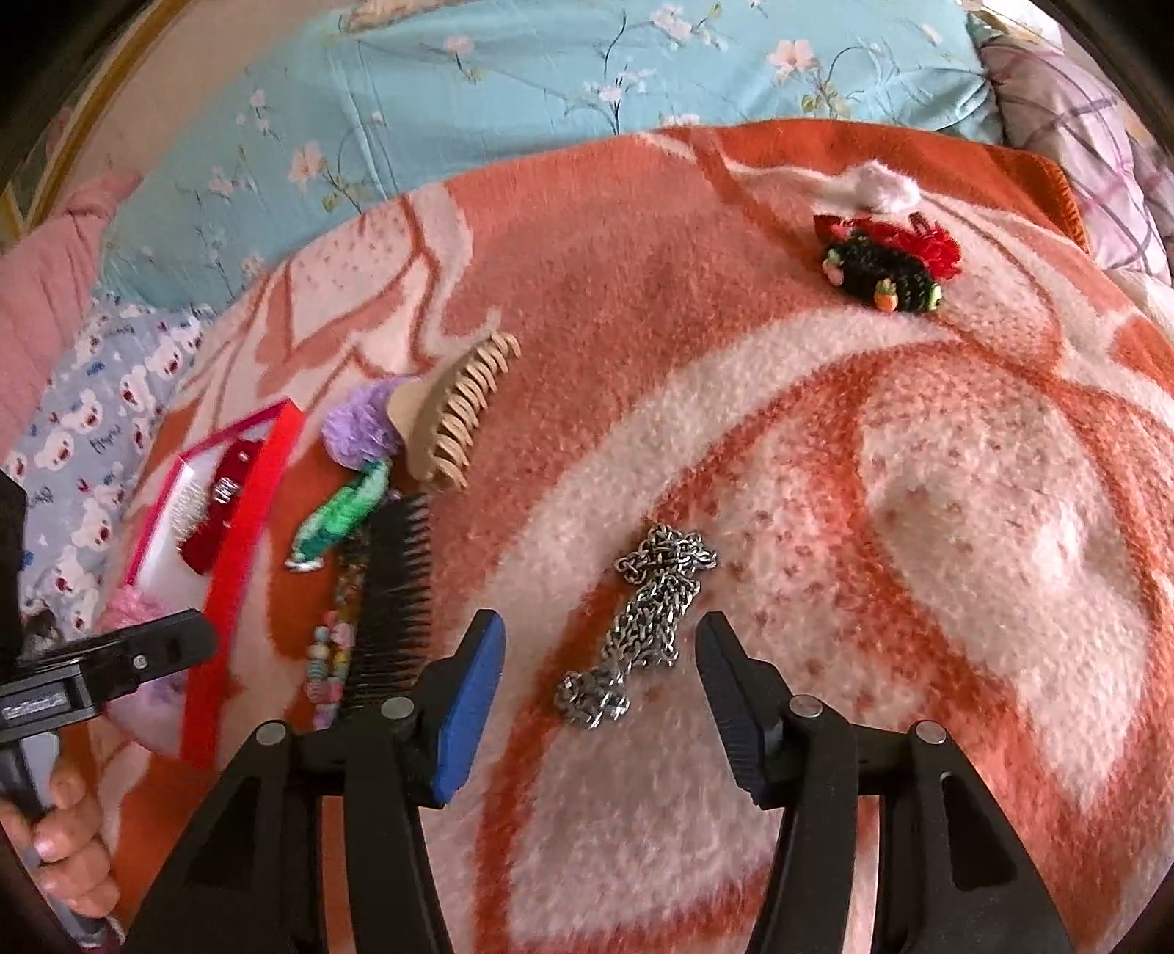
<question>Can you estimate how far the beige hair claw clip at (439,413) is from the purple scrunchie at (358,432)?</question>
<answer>2.6 inches.</answer>
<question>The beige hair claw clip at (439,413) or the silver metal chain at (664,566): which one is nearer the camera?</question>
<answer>The silver metal chain.</answer>
